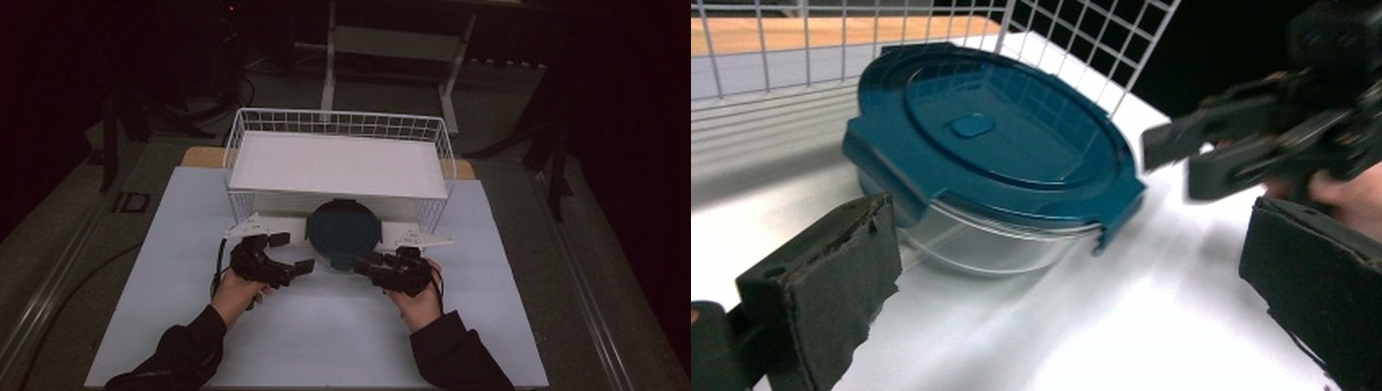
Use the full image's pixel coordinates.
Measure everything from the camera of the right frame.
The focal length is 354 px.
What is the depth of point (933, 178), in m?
0.14
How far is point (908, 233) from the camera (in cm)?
19.3
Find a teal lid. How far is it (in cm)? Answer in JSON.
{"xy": [993, 134], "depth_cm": 18.0}
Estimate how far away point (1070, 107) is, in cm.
21.8
